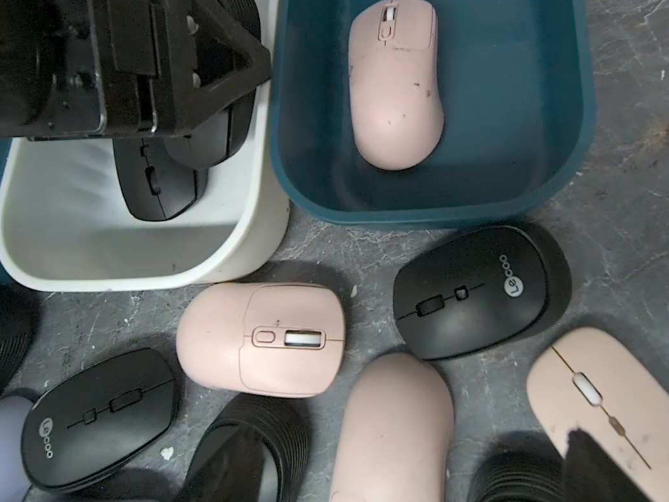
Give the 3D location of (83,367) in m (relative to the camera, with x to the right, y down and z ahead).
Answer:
(-0.162, 0.069, 0.336)

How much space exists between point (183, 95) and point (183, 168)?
132 mm

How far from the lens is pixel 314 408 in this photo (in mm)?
270

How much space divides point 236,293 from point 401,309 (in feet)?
0.314

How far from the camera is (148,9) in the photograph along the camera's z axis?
0.172 m

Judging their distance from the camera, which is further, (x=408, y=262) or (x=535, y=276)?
(x=408, y=262)

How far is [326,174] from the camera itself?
0.897 feet

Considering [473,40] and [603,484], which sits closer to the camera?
[603,484]

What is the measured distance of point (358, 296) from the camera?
10.72 inches

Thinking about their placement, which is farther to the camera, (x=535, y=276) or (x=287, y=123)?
(x=287, y=123)

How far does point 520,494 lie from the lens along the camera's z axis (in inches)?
7.82

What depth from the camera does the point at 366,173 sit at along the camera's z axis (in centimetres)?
28.0

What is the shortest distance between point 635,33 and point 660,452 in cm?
22.5

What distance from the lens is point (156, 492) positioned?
299 millimetres

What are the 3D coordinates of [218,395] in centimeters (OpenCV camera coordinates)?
(-6.7, 8.1, 29.5)

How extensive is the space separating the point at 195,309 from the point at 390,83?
0.553 feet

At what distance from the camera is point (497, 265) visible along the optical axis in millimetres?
214
